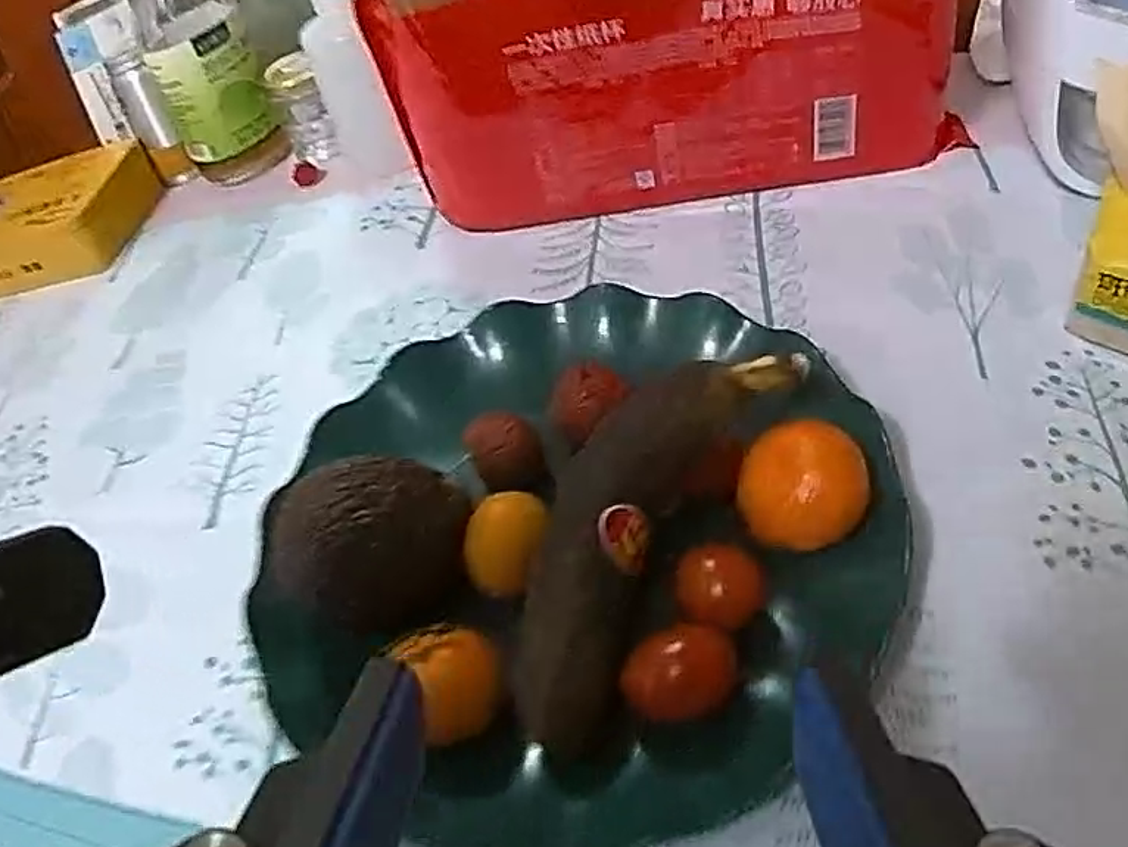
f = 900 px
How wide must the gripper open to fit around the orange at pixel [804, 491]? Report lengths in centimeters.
I'd estimate 4 cm.

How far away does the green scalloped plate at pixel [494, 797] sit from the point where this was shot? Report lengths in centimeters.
27 cm or so.

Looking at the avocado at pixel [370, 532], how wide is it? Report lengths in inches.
Something like 3 in.

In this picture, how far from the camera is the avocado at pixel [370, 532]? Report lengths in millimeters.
The depth is 292 mm.

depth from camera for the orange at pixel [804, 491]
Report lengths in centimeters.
Maybe 29 cm.

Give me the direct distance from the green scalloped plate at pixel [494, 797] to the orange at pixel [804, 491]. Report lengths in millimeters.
About 141 mm apart.

